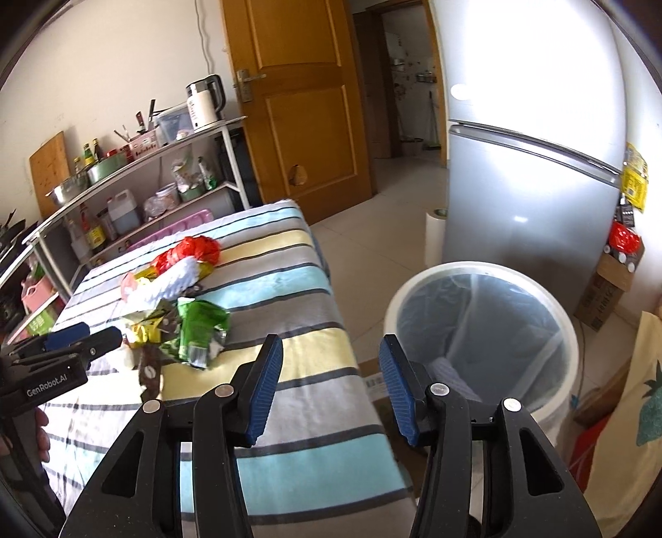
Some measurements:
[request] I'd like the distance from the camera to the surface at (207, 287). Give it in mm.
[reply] 304 mm
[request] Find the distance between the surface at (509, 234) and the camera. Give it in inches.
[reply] 20.9 in
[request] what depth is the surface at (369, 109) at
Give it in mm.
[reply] 2362 mm
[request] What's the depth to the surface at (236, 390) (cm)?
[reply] 7.6 cm
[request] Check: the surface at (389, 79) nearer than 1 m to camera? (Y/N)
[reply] N
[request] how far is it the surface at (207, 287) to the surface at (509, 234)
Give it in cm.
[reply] 67.2 cm
